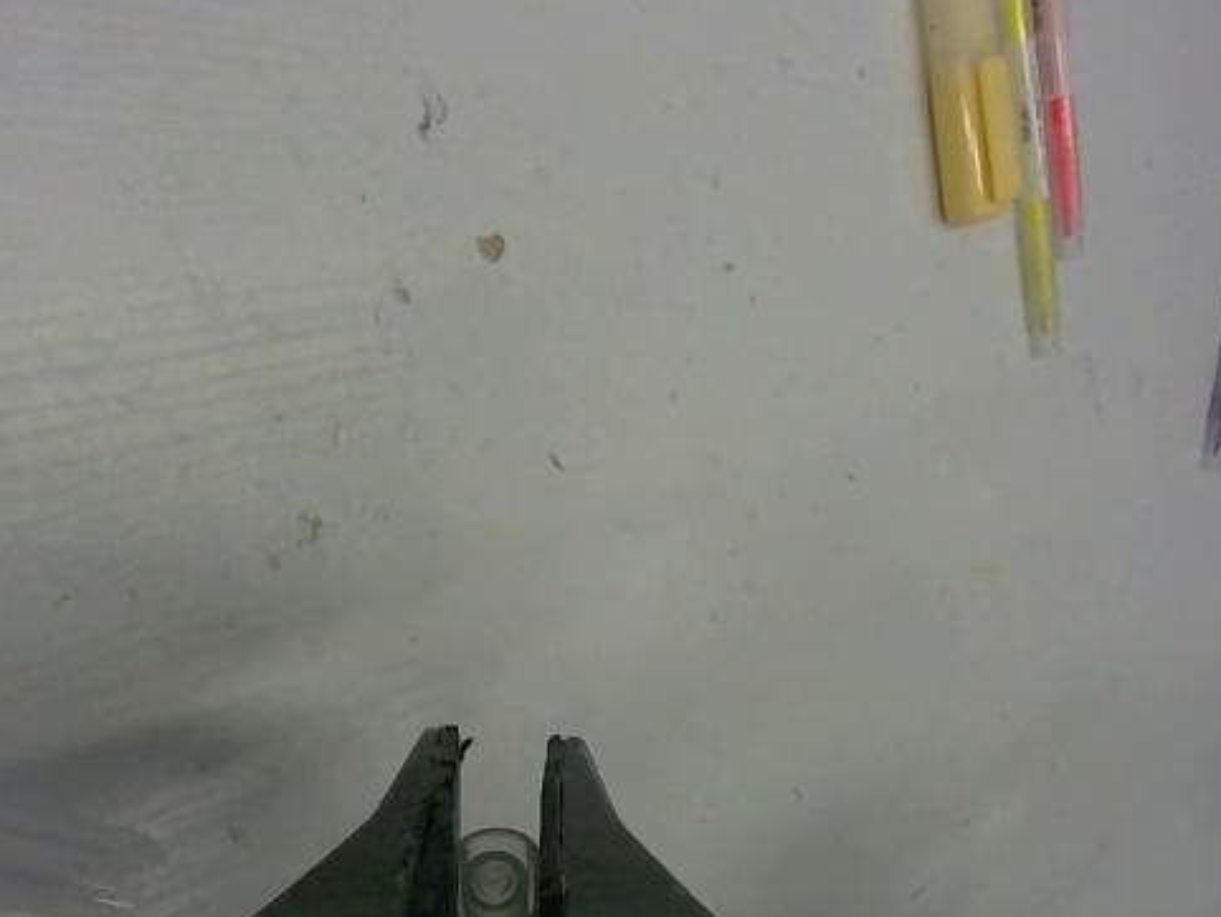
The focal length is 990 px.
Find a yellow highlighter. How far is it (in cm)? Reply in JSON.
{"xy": [966, 67], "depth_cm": 28.7}
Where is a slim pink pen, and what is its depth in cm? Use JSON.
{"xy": [1052, 34], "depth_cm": 32.6}
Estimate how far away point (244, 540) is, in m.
0.177
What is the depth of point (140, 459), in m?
0.164
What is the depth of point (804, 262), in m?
0.264
